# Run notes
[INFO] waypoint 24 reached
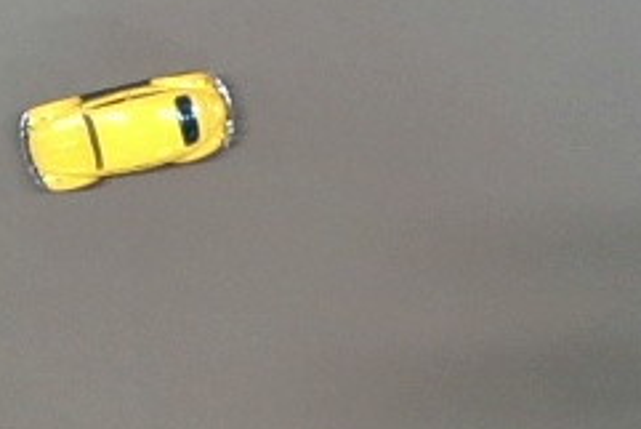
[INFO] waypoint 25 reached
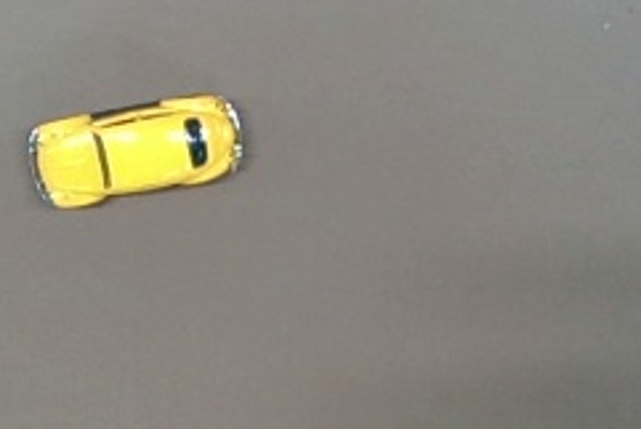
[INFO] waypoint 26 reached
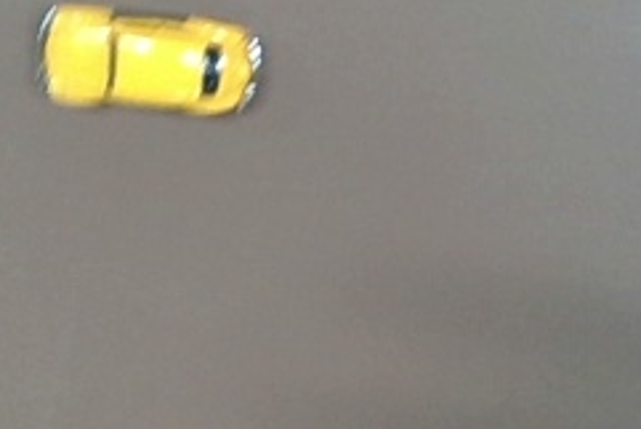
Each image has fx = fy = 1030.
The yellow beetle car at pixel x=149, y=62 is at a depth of 50.7 cm.
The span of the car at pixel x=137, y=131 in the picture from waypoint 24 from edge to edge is 4.4 cm.
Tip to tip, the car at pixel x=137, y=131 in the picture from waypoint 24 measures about 11.0 cm.
